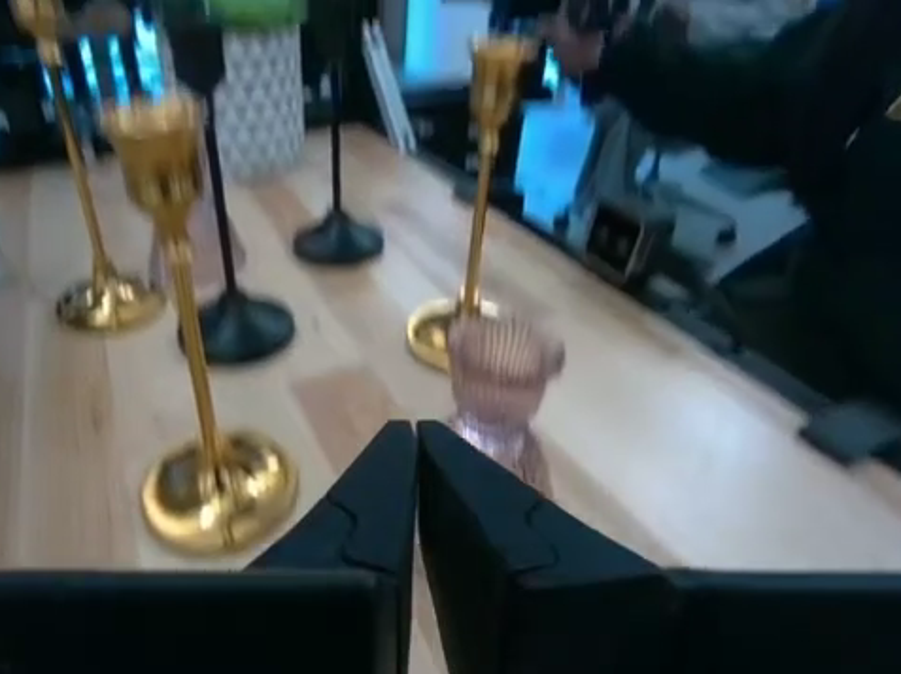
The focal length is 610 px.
**Question:** Would you need to slide right to line up with the tall gold holder @ (501,53)? Return a boolean.
**Answer:** true

**Question:** If we only count the gripper's forward direction, how far is the black candle stick holder @ (246,321) from the fingertips?
**Answer:** 9.3in more.

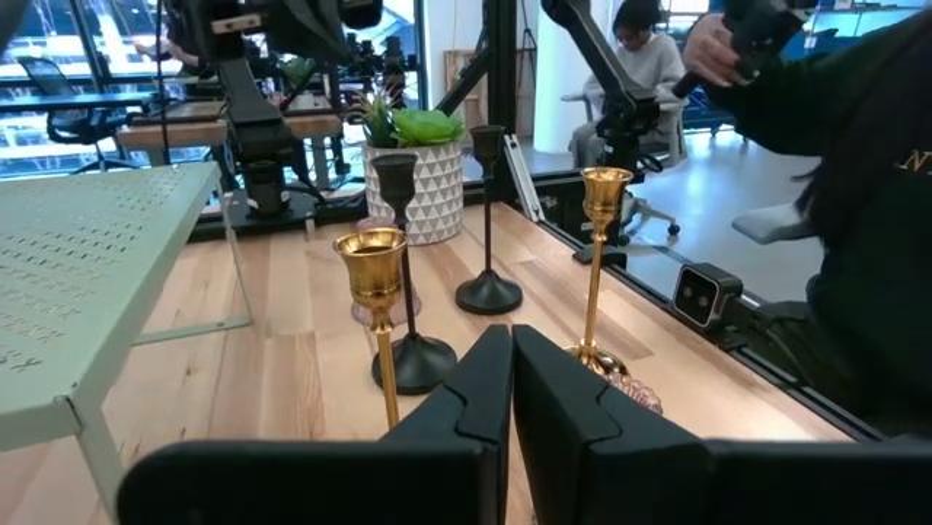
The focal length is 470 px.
**Question:** Would you need to slide right to line up with the tall gold holder @ (370,248)? Return a boolean.
**Answer:** false

**Question:** If we only count the gripper's forward direction, how far is the black candle holder @ (490,296) from the fingertips?
**Answer:** 13.2in more.

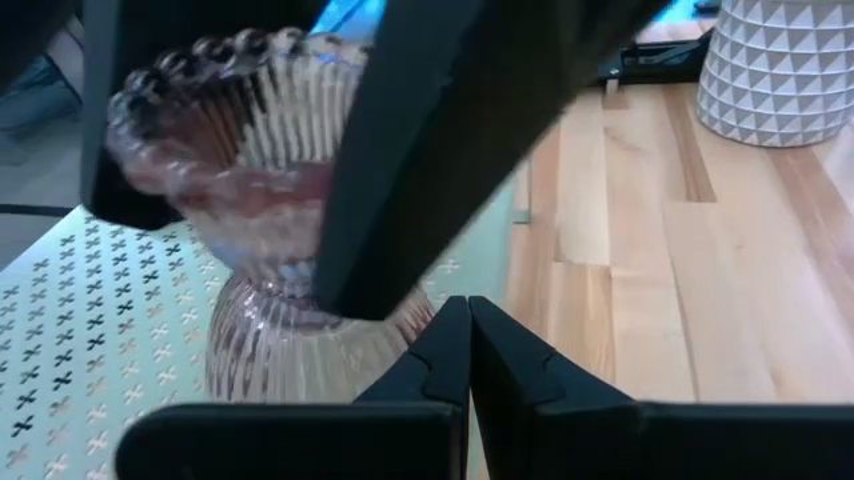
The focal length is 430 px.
**Question:** Would you need to slide right to line up with the white patterned pot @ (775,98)? Return a boolean.
**Answer:** true

**Question:** If we only count the gripper's forward direction, how far is the white patterned pot from the fingertips?
**Answer:** 11.8in more.

